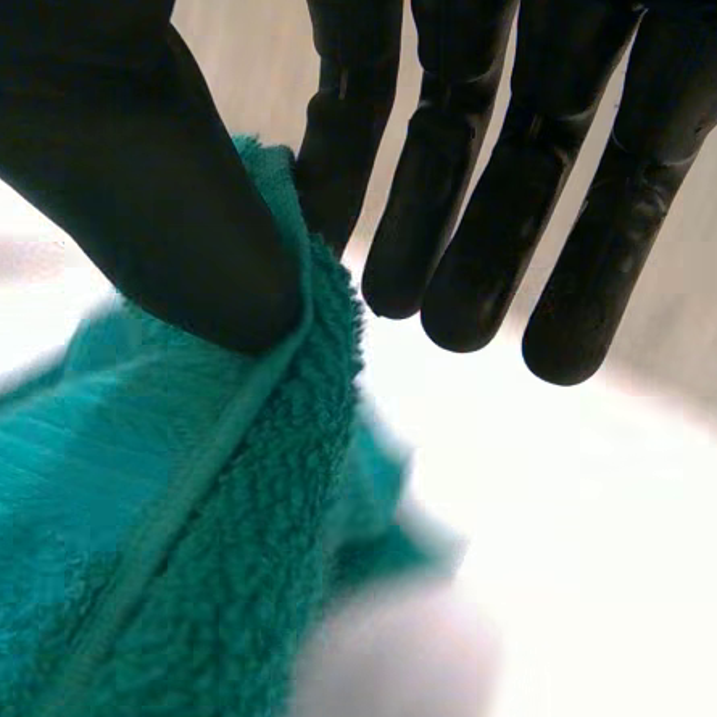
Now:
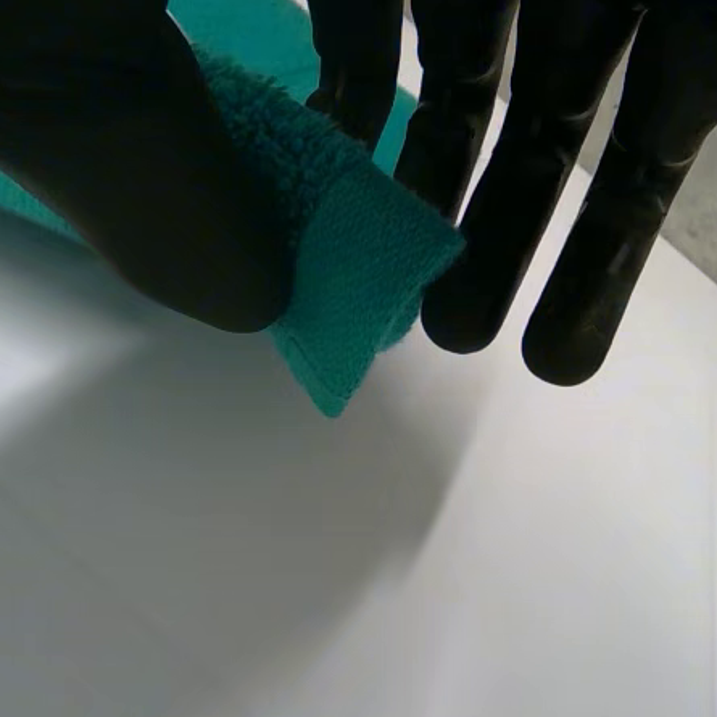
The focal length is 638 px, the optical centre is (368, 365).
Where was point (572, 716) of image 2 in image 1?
out of view
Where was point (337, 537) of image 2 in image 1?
out of view
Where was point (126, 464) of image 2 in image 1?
out of view
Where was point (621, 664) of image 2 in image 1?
out of view
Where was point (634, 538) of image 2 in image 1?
out of view
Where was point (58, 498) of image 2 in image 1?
out of view
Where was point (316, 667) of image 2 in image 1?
out of view
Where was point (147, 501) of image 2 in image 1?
out of view
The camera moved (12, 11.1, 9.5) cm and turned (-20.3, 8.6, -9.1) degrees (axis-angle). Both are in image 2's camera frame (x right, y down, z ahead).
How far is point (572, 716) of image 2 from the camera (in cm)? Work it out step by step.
Match in image 1: out of view, so can't triangulate
Depth ≈ 17.5 cm
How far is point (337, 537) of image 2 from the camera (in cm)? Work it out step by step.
Match in image 1: out of view, so can't triangulate
Depth ≈ 16.8 cm
